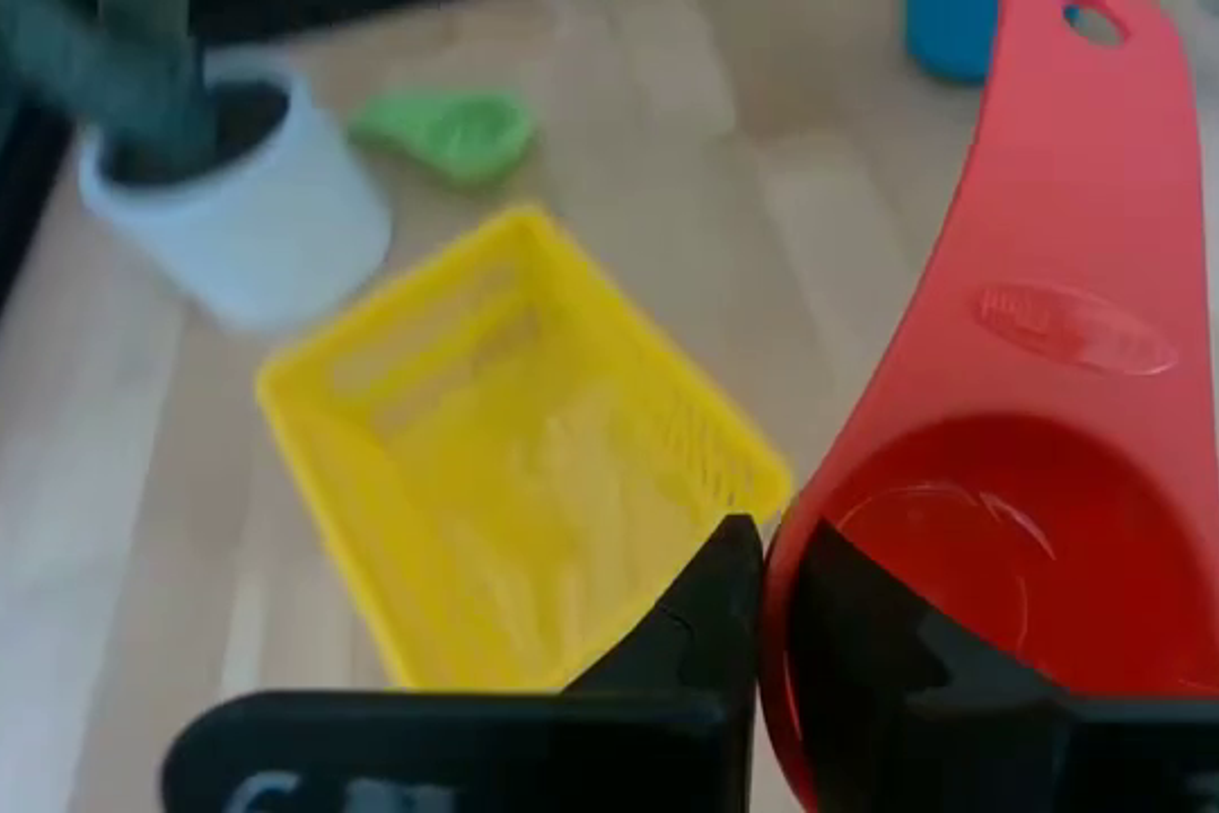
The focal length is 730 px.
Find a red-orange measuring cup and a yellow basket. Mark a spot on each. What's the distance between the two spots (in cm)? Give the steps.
Red-orange measuring cup: at (1014, 477), depth ≈ 11.3 cm
Yellow basket: at (527, 459), depth ≈ 27.6 cm
Offset in the image plane ≈ 11.3 cm
Depth offset = 27.6 − 11.3 = 16.3 cm
Straight-line distance = √(offset in the image plane² + depth offset²) = √(11.3² + 16.3²) = 19.8 cm
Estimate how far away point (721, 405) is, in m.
0.219
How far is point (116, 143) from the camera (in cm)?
29.7
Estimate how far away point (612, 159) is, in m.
0.361
